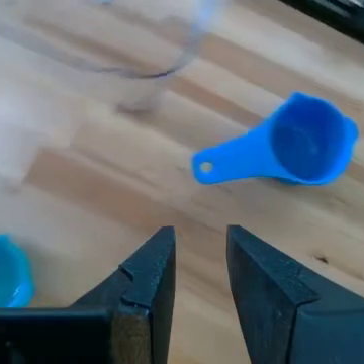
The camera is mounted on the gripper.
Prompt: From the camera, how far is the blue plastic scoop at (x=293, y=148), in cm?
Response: 32.4 cm

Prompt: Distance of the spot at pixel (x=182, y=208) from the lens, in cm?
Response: 30.5 cm

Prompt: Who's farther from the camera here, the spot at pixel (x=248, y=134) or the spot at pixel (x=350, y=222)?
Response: The spot at pixel (x=350, y=222)

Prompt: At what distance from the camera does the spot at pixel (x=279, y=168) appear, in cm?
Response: 27.2 cm

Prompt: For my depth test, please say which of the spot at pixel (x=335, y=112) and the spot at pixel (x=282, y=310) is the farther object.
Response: The spot at pixel (x=335, y=112)

